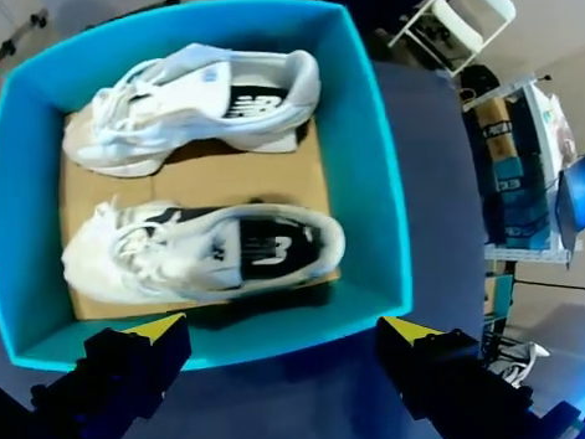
Point (204, 310) lies at roughly 10 inches from the camera.
Point (276, 316) lies at roughly 9 inches from the camera.
Point (214, 5) lies at roughly 7 inches from the camera.
